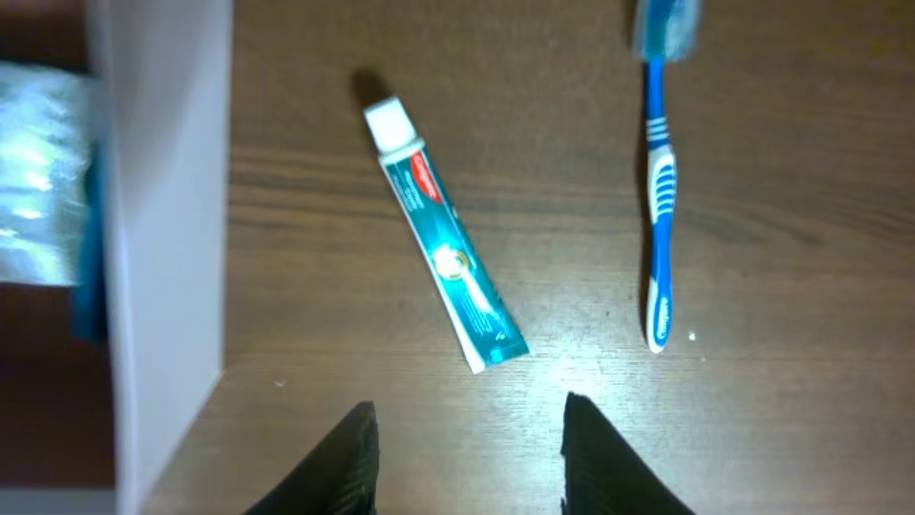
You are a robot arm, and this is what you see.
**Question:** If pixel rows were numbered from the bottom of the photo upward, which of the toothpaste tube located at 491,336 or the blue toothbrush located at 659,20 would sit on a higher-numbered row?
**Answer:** the blue toothbrush

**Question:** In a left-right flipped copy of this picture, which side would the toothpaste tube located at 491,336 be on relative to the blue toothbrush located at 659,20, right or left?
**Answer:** right

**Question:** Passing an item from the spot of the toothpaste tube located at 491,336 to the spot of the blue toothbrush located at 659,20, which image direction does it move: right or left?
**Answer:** right

